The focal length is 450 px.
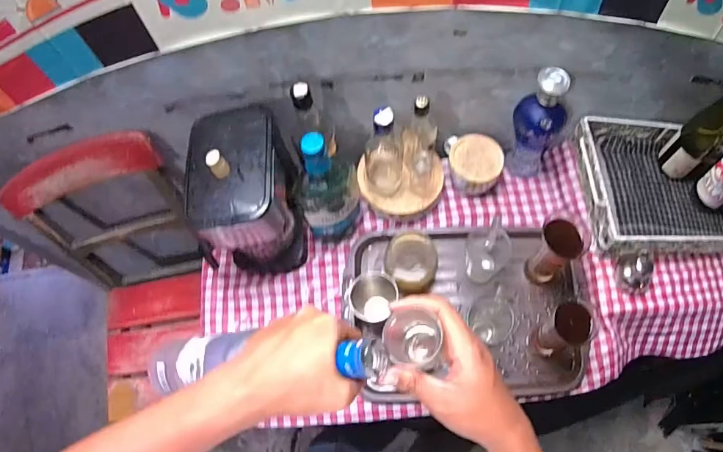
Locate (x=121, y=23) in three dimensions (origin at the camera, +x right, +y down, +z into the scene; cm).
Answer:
(-33.7, -29.8, 53.0)

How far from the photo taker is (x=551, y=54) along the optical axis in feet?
2.09

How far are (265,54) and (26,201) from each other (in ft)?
2.10

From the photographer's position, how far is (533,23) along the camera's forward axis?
58.2cm

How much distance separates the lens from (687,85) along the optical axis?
2.161 feet

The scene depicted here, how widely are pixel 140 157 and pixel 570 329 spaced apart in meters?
0.82

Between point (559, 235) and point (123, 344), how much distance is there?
3.578ft

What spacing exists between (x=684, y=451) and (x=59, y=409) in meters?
2.48

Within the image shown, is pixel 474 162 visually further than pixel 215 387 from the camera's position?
Yes

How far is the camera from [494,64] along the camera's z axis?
67.0 cm

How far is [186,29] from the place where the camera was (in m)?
0.56

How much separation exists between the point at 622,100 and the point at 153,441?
87.4 cm

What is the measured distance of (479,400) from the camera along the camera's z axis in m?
0.33

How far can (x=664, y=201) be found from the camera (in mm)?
765

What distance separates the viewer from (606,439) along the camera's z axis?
1.23 m

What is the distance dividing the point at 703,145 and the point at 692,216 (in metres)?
0.16

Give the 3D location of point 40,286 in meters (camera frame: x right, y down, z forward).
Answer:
(-1.452, 0.205, 1.655)

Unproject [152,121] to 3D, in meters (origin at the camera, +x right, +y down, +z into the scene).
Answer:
(-0.377, -0.200, 0.749)

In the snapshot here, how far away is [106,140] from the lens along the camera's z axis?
75.1 cm
